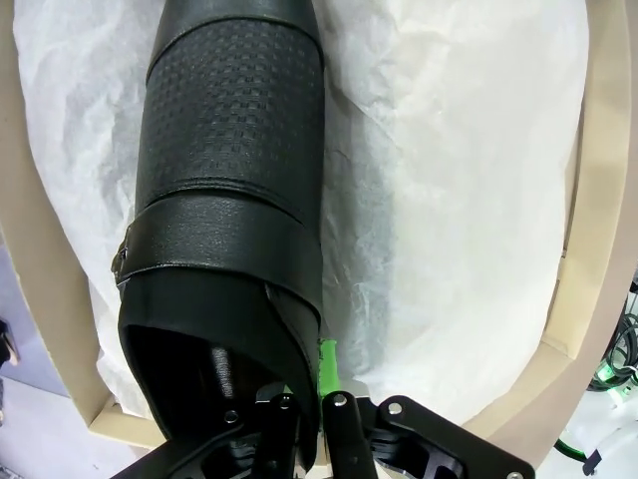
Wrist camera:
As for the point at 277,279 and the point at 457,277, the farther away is the point at 457,277.
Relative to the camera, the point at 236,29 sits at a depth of 10.0cm.
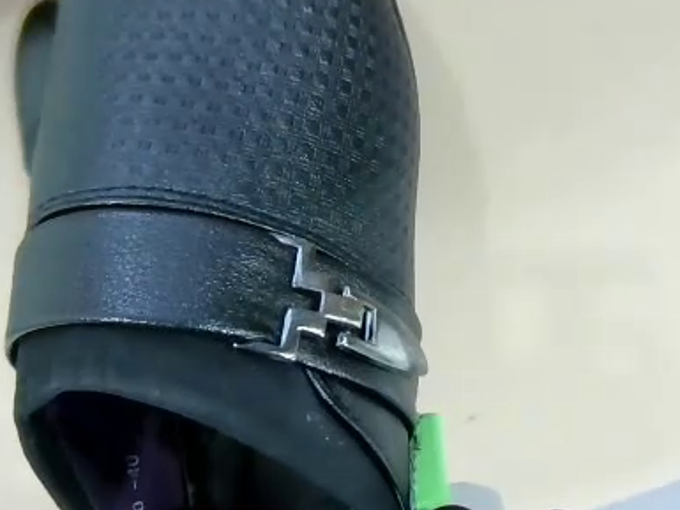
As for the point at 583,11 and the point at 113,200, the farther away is the point at 583,11.
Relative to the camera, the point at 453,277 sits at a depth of 32.7cm.
